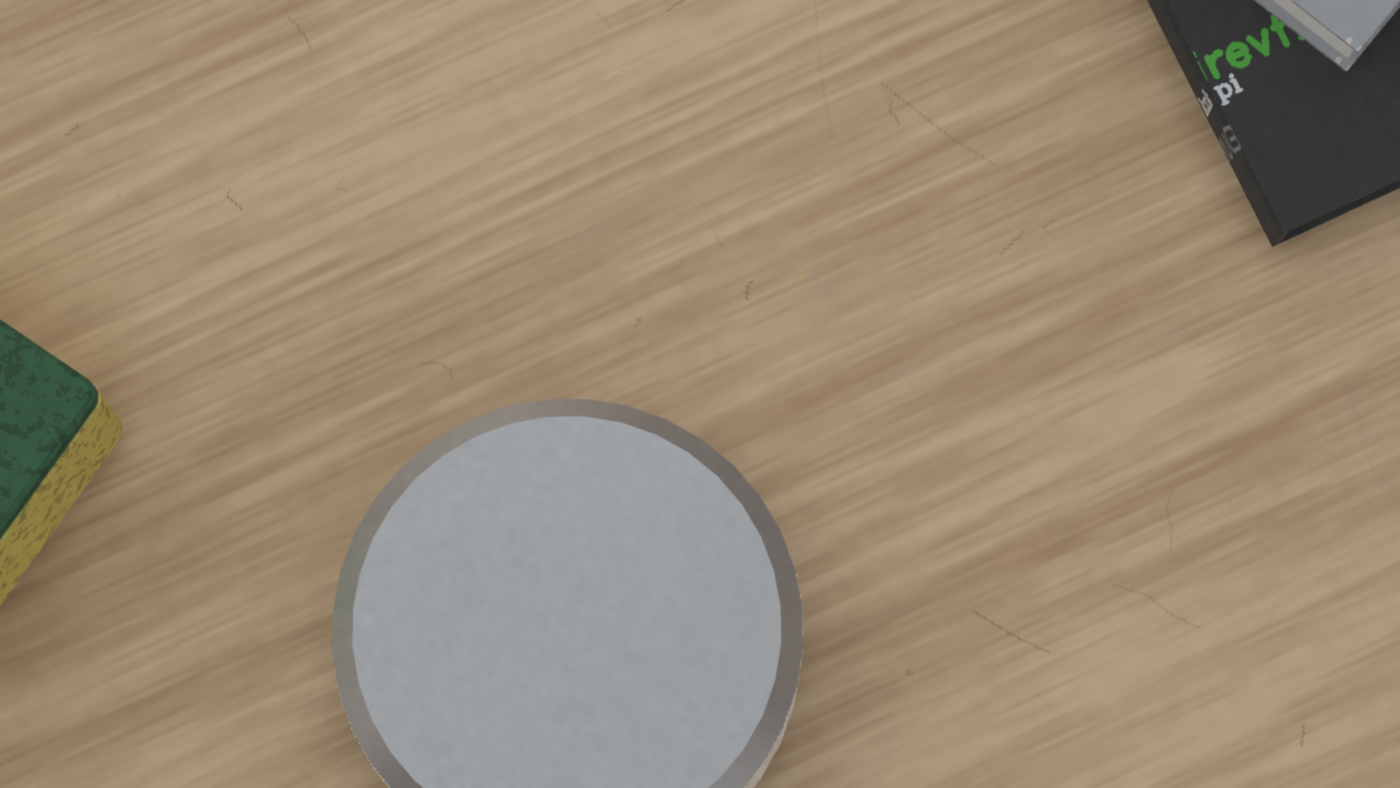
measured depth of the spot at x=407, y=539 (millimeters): 753
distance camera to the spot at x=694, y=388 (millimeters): 794
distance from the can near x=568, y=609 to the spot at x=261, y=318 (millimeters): 92
